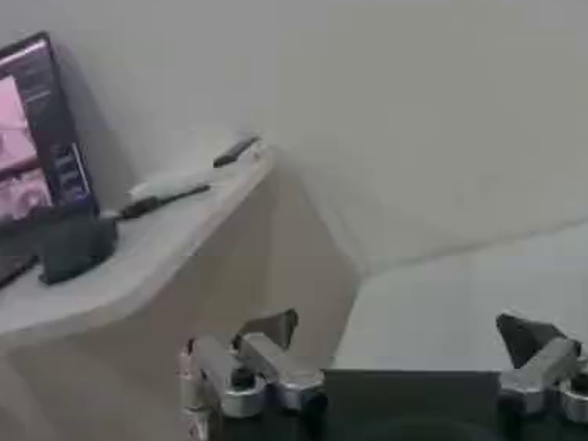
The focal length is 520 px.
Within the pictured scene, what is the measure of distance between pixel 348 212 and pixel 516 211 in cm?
22.1

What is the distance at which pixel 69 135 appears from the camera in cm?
72.6

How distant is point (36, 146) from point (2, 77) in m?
0.104

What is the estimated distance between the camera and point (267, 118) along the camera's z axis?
2.236 feet

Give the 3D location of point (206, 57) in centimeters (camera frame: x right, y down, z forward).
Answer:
(-10.9, -20.9, 67.3)

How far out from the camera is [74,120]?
0.723 m

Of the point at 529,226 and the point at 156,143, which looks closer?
the point at 529,226

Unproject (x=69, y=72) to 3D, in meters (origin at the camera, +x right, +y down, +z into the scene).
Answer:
(-0.298, -0.200, 0.740)

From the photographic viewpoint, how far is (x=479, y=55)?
0.570 m

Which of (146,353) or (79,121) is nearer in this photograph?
(79,121)

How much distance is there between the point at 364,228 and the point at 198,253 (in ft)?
0.840

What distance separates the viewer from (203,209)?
557mm

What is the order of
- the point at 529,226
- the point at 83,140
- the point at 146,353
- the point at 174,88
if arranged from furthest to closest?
1. the point at 146,353
2. the point at 83,140
3. the point at 174,88
4. the point at 529,226

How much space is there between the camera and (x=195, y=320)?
33.48 inches

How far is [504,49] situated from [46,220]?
0.636 m

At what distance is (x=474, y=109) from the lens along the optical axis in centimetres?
59.6

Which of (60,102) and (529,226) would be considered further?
(60,102)

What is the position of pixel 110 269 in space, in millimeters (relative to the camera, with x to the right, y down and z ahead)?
(-161, 43, 496)

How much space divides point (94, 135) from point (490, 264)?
1.857 feet

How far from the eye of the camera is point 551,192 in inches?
23.86

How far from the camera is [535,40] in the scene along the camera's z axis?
1.786 feet

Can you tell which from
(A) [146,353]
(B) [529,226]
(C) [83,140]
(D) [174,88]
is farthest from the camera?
(A) [146,353]

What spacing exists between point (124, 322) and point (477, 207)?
59.0cm
